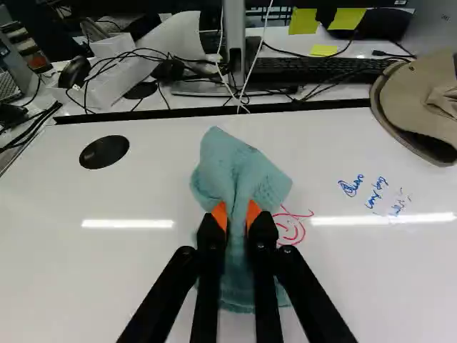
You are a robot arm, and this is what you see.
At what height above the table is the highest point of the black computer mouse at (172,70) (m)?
It reaches 0.041 m.
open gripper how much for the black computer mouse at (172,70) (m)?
Roughly 0.079 m.
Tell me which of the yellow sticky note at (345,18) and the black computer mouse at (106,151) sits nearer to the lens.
The black computer mouse, it seems.
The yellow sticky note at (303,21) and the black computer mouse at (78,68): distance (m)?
~0.557 m
